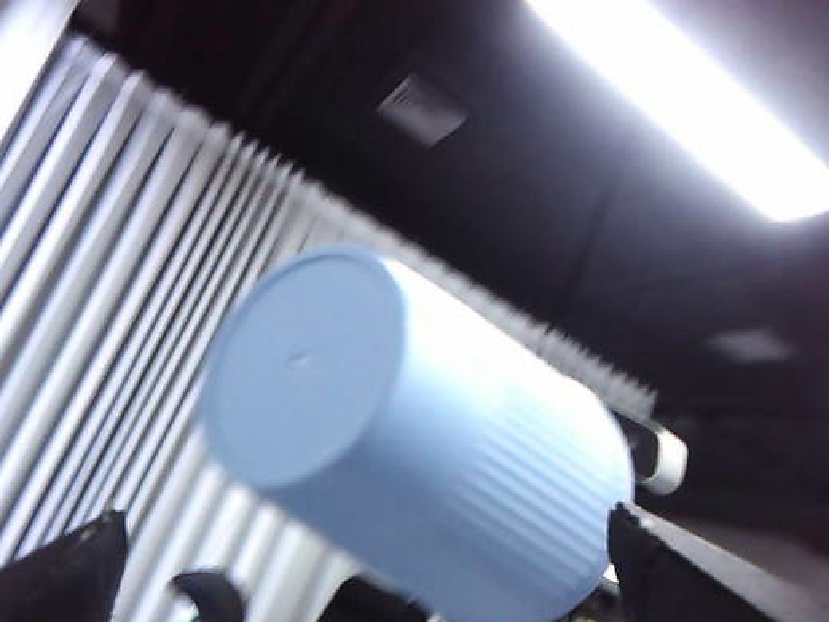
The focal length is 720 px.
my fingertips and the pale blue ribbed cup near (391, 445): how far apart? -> 1.7 cm
